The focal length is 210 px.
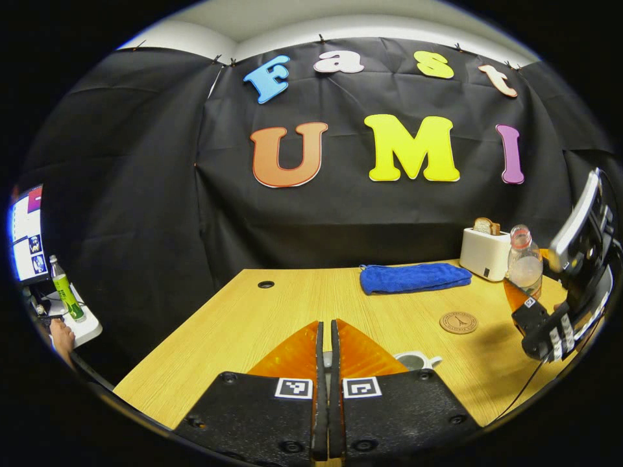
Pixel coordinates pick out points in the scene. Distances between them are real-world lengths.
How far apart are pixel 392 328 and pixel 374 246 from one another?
0.384 m

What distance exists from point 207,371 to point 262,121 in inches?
35.78

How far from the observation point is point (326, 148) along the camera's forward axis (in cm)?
68.3

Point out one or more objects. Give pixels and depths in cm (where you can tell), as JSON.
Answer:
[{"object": "teapot", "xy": [416, 360]}, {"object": "blue towel", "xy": [415, 277], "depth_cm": 52.4}]

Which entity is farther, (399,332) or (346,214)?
(346,214)

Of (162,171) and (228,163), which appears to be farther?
(228,163)

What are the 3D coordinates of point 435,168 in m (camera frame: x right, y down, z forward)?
(0.425, -0.263, 0.597)

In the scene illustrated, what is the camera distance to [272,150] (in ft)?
2.351

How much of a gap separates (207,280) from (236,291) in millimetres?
304

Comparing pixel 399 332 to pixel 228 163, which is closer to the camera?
pixel 399 332

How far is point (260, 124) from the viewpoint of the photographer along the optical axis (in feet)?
2.364

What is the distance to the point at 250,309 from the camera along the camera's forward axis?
45.9cm

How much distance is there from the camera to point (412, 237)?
0.665 metres

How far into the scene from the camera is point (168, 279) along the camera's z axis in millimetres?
622

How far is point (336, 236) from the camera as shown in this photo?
0.707 m

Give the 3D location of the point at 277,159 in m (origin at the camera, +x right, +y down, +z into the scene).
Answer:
(-0.129, -0.310, 0.715)

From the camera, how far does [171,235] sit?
64.7 cm

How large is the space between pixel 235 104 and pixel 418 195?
0.888 meters
